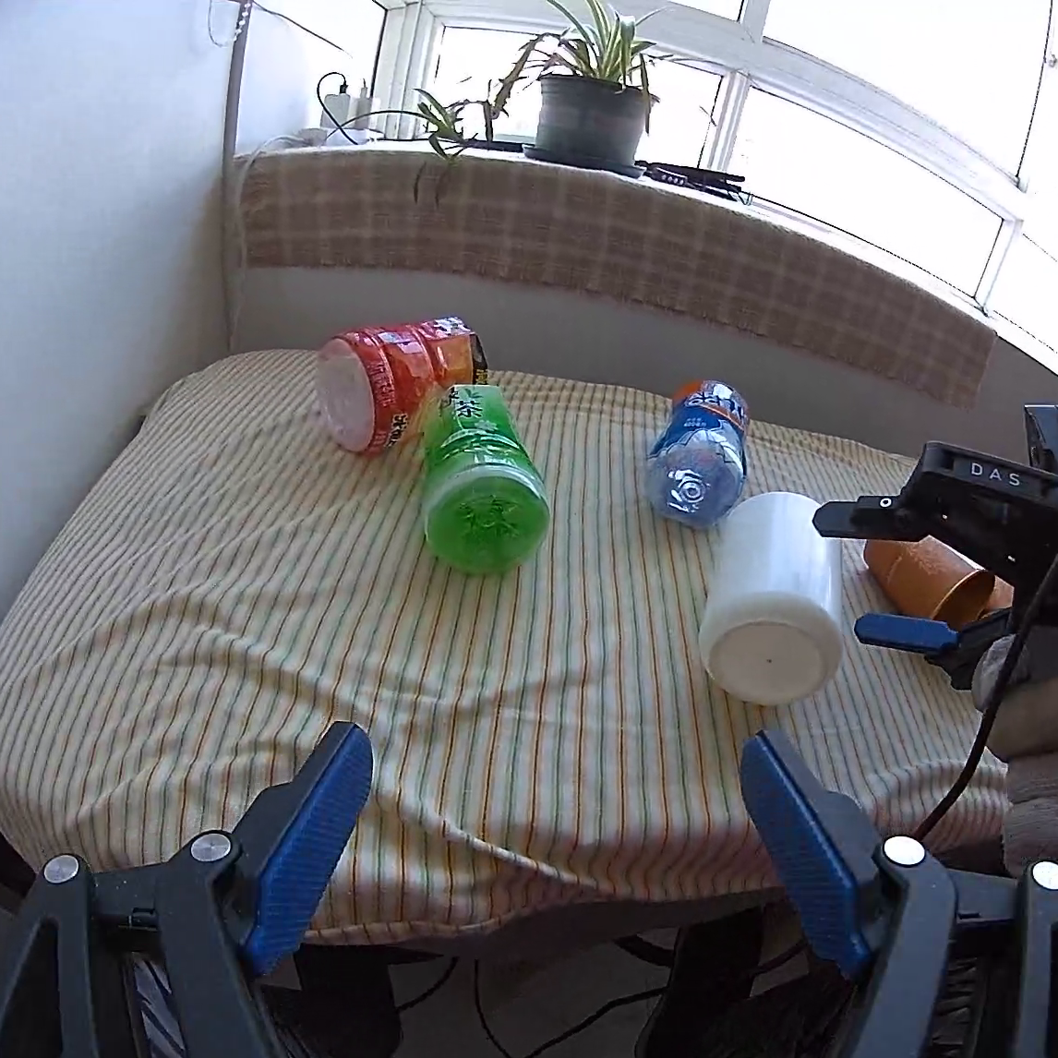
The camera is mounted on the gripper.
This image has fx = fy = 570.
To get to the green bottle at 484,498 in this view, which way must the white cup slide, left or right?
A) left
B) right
A
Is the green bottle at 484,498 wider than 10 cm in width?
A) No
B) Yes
A
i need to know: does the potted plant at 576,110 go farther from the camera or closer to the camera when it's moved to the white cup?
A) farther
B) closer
B
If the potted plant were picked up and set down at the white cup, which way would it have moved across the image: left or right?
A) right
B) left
A
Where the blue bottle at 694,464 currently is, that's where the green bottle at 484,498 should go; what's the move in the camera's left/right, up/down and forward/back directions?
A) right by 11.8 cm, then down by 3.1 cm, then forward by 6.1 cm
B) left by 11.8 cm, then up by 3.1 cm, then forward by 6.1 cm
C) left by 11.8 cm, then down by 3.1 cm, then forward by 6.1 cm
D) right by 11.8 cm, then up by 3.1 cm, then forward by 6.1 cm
D
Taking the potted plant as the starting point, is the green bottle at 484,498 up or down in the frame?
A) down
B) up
A
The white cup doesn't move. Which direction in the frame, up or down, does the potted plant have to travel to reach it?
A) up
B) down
B
